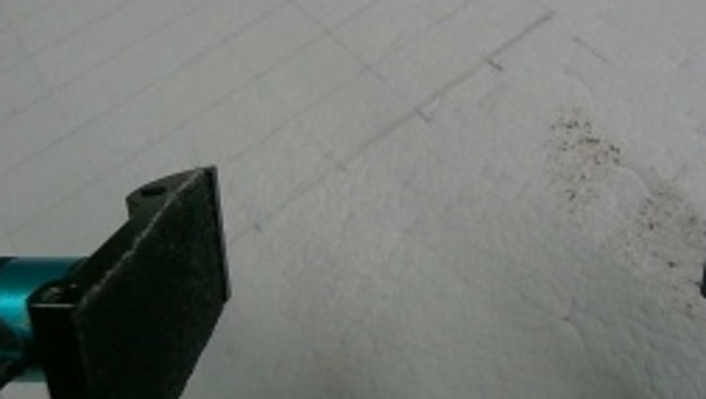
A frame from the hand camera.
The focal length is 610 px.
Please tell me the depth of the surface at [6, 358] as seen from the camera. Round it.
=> 7 centimetres
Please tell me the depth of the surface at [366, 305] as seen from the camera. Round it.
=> 13 centimetres
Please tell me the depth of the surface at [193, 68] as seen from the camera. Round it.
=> 17 centimetres
